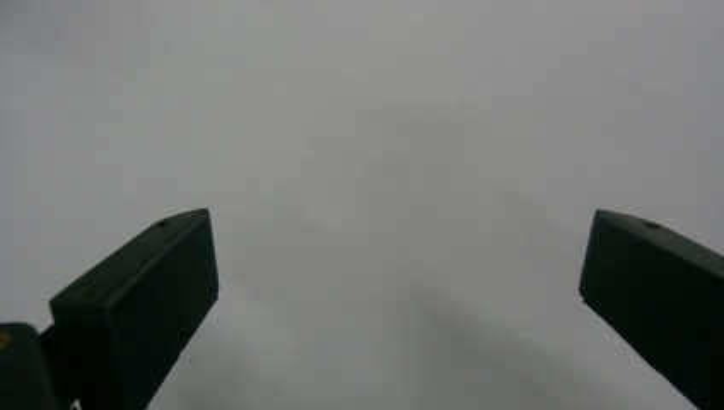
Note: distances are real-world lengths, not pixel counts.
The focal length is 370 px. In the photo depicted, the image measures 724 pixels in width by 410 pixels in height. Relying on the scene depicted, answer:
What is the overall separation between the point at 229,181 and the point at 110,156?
0.072 m

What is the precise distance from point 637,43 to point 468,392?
20.1 centimetres

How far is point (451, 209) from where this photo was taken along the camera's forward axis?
0.163m

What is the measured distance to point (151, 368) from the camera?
0.065 m

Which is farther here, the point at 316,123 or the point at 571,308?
the point at 316,123

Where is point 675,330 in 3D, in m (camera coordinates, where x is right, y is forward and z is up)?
(0.058, 0.068, -0.023)

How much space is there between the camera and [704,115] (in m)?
0.174

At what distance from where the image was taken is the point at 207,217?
8.7cm

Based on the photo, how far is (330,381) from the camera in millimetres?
136

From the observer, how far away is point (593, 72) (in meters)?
0.192

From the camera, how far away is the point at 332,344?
0.142 m

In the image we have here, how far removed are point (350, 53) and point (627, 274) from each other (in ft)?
0.598

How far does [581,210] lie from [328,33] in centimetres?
17.0

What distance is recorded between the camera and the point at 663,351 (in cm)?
7.0

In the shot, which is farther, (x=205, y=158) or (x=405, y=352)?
(x=205, y=158)

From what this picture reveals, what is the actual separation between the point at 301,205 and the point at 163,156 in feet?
0.269

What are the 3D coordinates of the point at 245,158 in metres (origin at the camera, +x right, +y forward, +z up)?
(-0.058, 0.186, 0.023)

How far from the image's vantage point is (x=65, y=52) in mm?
239

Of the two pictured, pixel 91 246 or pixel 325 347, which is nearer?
pixel 325 347

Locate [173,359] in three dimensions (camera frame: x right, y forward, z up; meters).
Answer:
(-0.037, 0.072, -0.030)

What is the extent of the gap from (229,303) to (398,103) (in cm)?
12.6

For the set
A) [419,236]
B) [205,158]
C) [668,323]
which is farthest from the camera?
[205,158]

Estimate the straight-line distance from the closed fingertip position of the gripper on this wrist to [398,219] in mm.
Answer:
52

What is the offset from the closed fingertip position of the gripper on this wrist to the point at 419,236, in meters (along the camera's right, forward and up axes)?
(0.016, 0.047, -0.007)

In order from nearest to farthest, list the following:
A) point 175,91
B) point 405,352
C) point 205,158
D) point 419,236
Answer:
1. point 405,352
2. point 419,236
3. point 205,158
4. point 175,91

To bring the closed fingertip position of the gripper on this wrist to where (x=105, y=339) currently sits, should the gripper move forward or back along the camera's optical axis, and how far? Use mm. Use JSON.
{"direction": "back", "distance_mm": 56}

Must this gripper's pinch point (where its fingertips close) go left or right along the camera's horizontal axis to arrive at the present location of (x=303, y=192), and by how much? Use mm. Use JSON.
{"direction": "left", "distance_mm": 36}
